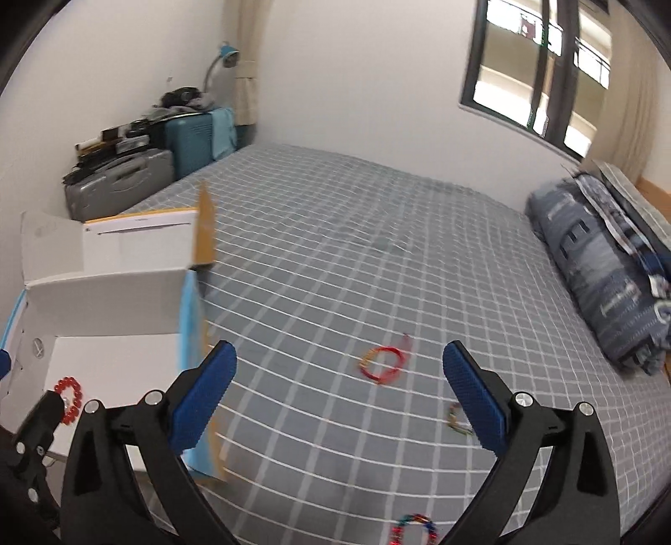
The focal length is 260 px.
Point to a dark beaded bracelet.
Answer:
(457, 419)

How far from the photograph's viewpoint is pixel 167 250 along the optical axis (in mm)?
452

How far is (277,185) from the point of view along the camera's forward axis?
880 millimetres

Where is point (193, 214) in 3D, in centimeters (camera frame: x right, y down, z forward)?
(-31.7, -12.5, 47.1)

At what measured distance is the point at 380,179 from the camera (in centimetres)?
102.1

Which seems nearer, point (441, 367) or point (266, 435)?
point (266, 435)

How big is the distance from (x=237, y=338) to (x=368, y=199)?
0.70m

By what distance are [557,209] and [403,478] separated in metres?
1.08

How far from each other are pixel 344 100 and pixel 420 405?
47.37 inches

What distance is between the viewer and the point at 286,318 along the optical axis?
40.9cm

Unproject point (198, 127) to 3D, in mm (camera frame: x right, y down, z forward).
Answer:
(-614, -619, 842)

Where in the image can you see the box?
(105,294)

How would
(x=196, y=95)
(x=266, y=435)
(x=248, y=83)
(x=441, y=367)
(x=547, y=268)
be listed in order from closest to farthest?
(x=266, y=435) → (x=441, y=367) → (x=547, y=268) → (x=196, y=95) → (x=248, y=83)

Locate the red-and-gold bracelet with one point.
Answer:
[384, 364]

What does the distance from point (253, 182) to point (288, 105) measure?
1.768 feet

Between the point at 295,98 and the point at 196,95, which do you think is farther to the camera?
the point at 295,98

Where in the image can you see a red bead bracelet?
(69, 396)

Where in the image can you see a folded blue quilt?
(600,268)

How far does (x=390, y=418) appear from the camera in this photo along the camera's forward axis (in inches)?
11.56

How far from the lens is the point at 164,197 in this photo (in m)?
0.70

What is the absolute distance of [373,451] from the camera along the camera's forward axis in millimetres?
256

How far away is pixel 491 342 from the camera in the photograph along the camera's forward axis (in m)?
0.43
